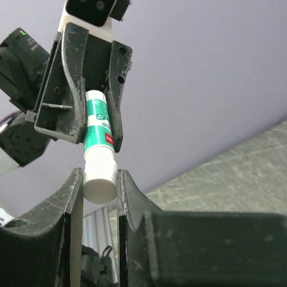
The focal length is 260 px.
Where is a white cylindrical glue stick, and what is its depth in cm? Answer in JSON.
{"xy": [98, 146], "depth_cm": 15.5}
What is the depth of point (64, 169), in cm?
78.8
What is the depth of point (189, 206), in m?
0.70
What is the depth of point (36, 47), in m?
0.30
